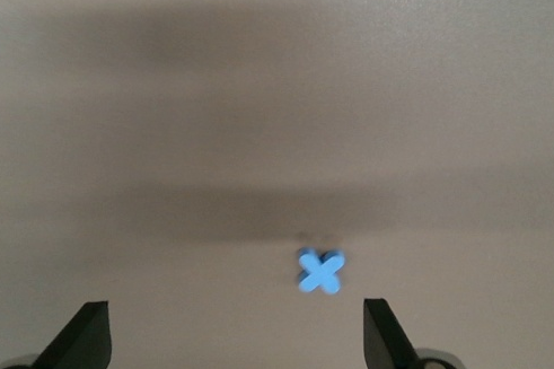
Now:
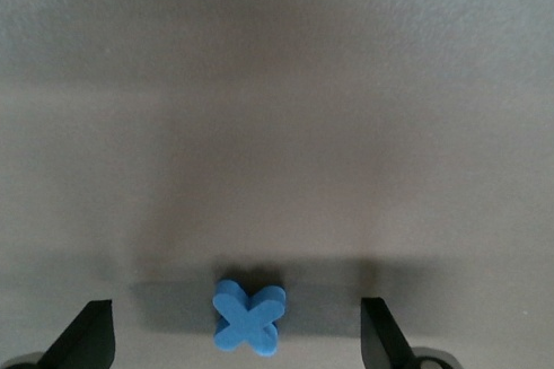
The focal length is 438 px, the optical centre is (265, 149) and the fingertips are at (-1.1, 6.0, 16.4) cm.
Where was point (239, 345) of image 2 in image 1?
[314, 289]
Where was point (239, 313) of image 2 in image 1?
[315, 267]
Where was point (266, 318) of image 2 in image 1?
[332, 268]
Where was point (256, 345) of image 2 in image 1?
[327, 285]
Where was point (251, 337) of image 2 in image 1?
[323, 281]
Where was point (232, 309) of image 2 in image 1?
[311, 265]
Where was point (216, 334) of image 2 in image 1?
[302, 280]
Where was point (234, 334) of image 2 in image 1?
[312, 280]
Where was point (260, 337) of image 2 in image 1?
[329, 281]
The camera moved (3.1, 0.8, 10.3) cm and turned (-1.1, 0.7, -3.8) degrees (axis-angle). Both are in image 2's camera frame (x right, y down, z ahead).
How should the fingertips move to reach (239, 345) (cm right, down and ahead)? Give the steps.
Same point in image 1: (314, 289)
Lens distortion: small
Without the rotation = (314, 289) rotated by (1.1, -0.7, 3.8) degrees = (299, 282)
Disparity in y = 282 − 345 = -63 px
Pixels from centre = 282 − 149 = 133 px
Depth = (focal length × move down − pixels from centre × move ahead) ÷ disparity = (438 × 0.8 − 133 × 10.3) ÷ (-63) = (350.4 − 1369.9) ÷ (-63) = -1019.5 ÷ (-63) = 16.2 cm
Right of the camera = (x − centre x) × depth ÷ focal length = (239 − 265) × 16.2 ÷ 438 = -1.0 cm
Down from the camera = (y − centre y) × depth ÷ focal length = (345 − 149) × 16.2 ÷ 438 = 7.2 cm
From the fingertips = (right, down, depth) − fingertips = (-1.0, 7.2, 16.2) − (-1.1, 6.0, 16.4) = (0.1, 1.2, -0.2) cm
If I closed now, would that point be between the fingertips? maybe
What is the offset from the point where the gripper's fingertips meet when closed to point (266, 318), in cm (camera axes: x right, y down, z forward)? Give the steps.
Same point in image 1: (332, 268)
Lens distortion: small
Without the rotation = (332, 268) rotated by (1.1, -0.7, 3.8) degrees = (319, 263)
Disparity in y = 263 − 318 = -55 px
Pixels from centre = 263 − 149 = 114 px
Depth = (focal length × move down − pixels from centre × move ahead) ÷ disparity = (438 × 0.8 − 114 × 10.3) ÷ (-55) = (350.4 − 1174.2) ÷ (-55) = -823.8 ÷ (-55) = 15.0 cm
Right of the camera = (x − centre x) × depth ÷ focal length = (266 − 265) × 15.0 ÷ 438 = 0.0 cm
Down from the camera = (y − centre y) × depth ÷ focal length = (318 − 149) × 15.0 ÷ 438 = 5.8 cm
From the fingertips = (right, down, depth) − fingertips = (0.0, 5.8, 15.0) − (-1.1, 6.0, 16.4) = (1.1, -0.2, -1.4) cm
If I closed now, would that point be between the fingertips? yes
